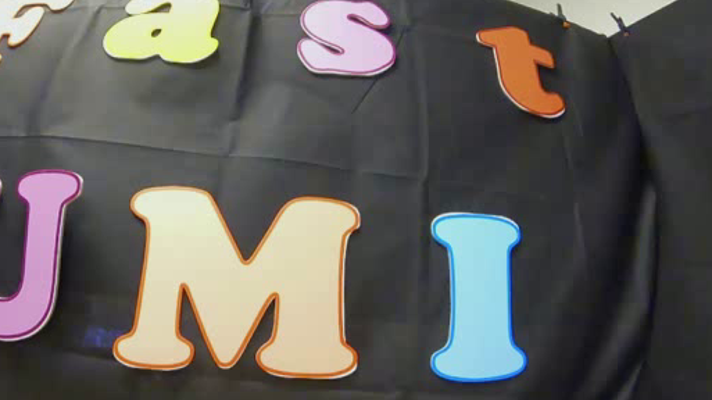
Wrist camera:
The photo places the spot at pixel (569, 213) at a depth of 0.827 meters.
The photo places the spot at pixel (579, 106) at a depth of 0.948 meters.
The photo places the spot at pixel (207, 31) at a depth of 0.826 meters.
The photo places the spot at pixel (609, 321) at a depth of 0.772 meters.
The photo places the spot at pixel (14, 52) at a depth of 0.719 meters.
